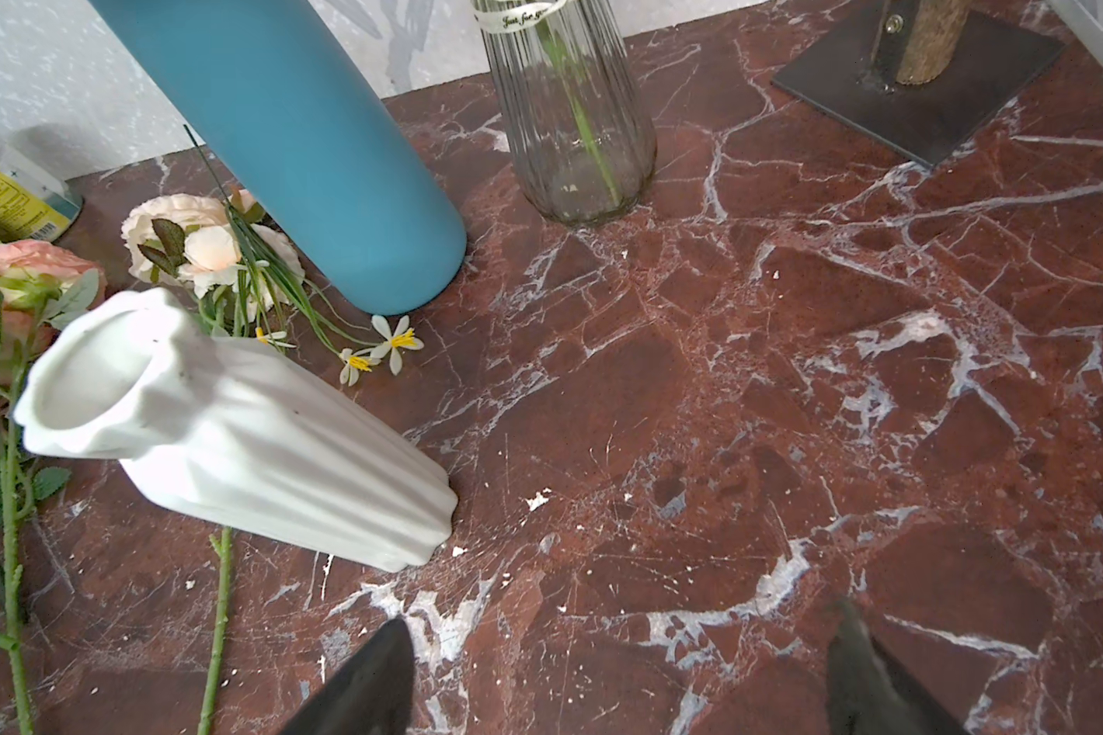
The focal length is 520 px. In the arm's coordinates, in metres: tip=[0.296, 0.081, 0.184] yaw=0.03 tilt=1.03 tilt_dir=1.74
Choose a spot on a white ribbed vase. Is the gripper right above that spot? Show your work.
White ribbed vase: pixel (233, 430)
Spot straight below the gripper: (704, 672)
Offset right in the picture ≈ -0.135 m
Offset up in the picture ≈ 0.060 m
Picture right, in the arm's axes = (cos(yaw), sin(yaw)) = (cos(0.03), sin(0.03)) = (1.000, 0.030)
Picture up, in the arm's axes = (-sin(yaw), cos(yaw)) = (-0.030, 1.000)
Move = offset right × picture right + offset up × picture up = -0.135 × (1.000, 0.030) + 0.060 × (-0.030, 1.000) = (-0.137, 0.056) m
Target = tip + move = (0.296, 0.081) + (-0.137, 0.056) = (0.159, 0.137) m
Length of the move = √((-0.137)² + 0.056²) = 0.148 m
Lined up (within 0.02 m)? 0.148 ≥ 0.02, so no
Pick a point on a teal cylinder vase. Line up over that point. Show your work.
Teal cylinder vase: pixel (268, 101)
Spot straight below the gripper: (704, 672)
Offset right in the picture ≈ -0.176 m
Offset up in the picture ≈ 0.215 m
Picture right, in the arm's axes = (cos(yaw), sin(yaw)) = (cos(0.03), sin(0.03)) = (1.000, 0.030)
Picture up, in the arm's axes = (-sin(yaw), cos(yaw)) = (-0.030, 1.000)
Move = offset right × picture right + offset up × picture up = -0.176 × (1.000, 0.030) + 0.215 × (-0.030, 1.000) = (-0.182, 0.210) m
Target = tip + move = (0.296, 0.081) + (-0.182, 0.210) = (0.114, 0.291) m
Length of the move = √((-0.182)² + 0.210²) = 0.278 m
Lined up before moving (within 0.02 m)? 0.278 ≥ 0.02, so no
